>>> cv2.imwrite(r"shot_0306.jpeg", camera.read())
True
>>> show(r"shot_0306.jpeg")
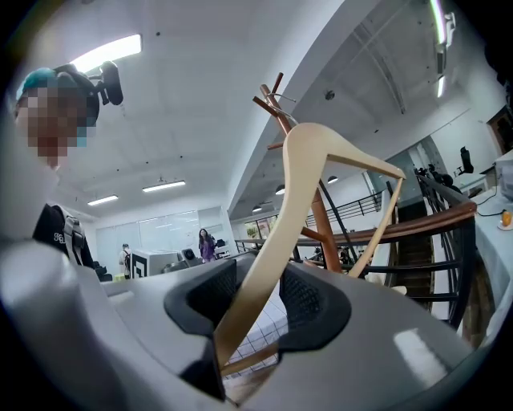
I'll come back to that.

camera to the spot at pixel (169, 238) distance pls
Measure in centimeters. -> 345 centimetres.
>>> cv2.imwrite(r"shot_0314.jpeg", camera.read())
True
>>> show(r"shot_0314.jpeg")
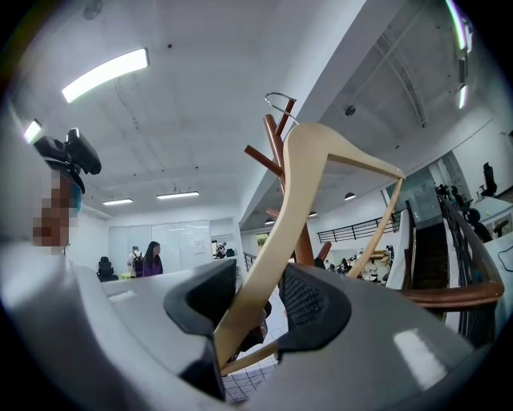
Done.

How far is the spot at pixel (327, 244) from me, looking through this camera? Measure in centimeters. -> The camera is 25 centimetres from the spot at pixel (327, 244).
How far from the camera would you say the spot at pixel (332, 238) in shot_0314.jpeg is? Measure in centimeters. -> Approximately 645 centimetres.
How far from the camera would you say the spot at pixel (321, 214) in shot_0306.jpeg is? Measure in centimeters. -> Around 26 centimetres.
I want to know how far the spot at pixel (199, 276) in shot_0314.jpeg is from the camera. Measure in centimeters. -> Approximately 6 centimetres.
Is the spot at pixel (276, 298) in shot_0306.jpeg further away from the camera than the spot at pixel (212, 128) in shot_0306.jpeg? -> No.
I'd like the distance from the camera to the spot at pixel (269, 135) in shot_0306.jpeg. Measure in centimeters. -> Looks like 126 centimetres.
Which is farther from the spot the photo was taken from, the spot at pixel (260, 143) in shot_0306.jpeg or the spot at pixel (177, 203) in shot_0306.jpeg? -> The spot at pixel (177, 203) in shot_0306.jpeg, it's more distant.
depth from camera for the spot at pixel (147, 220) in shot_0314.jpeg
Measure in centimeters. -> It's roughly 360 centimetres from the lens.
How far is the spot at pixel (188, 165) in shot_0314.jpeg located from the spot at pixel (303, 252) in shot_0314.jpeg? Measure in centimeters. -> I'd say 387 centimetres.
